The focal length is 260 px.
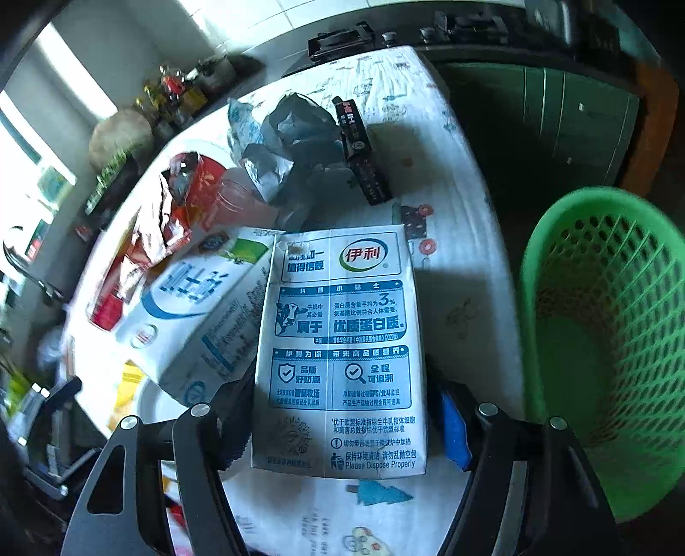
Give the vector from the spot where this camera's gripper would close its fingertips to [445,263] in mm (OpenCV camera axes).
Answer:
(60, -53, 17)

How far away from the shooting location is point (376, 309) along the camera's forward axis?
107 mm

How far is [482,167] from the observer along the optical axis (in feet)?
2.22

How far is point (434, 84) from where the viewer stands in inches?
9.99

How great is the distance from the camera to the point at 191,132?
559 millimetres

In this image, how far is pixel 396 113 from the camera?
0.781 ft

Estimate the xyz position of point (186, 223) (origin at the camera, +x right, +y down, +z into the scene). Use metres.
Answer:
(-0.100, -0.044, 0.145)

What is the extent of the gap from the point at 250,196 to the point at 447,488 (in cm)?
24.2

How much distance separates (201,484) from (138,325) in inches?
4.00

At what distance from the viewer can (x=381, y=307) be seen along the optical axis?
107mm

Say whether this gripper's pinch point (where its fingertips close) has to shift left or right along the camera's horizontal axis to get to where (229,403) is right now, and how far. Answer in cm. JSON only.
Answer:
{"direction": "left", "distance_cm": 4.0}

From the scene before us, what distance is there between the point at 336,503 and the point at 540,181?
0.99 meters

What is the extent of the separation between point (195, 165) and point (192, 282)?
0.340 feet

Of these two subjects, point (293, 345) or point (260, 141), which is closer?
point (293, 345)

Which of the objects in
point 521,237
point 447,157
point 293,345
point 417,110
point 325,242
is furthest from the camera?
point 521,237

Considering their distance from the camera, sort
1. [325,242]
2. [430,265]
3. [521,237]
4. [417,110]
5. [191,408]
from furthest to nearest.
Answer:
[521,237] > [417,110] > [430,265] > [325,242] > [191,408]

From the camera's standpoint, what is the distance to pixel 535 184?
666mm

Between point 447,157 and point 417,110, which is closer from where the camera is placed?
point 447,157

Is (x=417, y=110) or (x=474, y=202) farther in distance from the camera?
(x=417, y=110)

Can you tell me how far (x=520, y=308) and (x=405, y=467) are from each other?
11.2 cm

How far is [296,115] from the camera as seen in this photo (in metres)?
0.14

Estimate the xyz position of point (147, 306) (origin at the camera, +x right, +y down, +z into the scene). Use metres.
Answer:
(-0.108, 0.008, 0.119)

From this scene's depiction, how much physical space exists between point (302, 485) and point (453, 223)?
182 mm

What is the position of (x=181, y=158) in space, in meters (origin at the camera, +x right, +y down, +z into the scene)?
(-0.144, -0.121, 0.184)

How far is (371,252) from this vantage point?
0.388 feet

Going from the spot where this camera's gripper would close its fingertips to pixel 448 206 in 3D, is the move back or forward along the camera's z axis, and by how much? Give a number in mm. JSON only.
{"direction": "forward", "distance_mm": 34}

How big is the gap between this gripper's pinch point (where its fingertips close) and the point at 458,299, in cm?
7.1
